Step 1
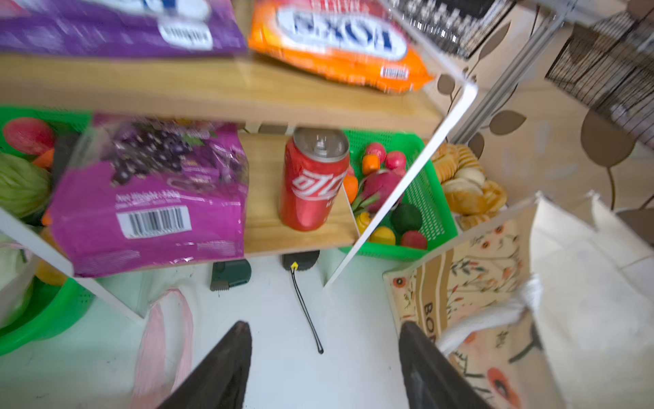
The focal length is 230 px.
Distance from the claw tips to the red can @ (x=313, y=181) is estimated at 13.7 centimetres.
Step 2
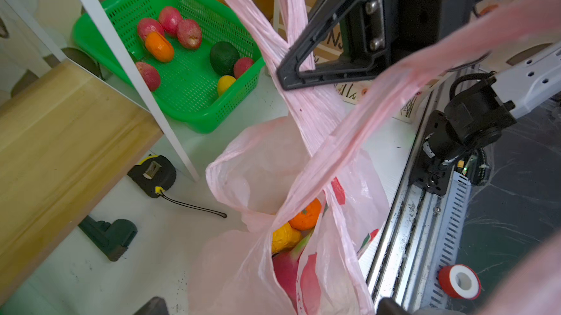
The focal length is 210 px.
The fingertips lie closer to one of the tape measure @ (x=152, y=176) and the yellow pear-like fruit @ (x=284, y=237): the yellow pear-like fruit.
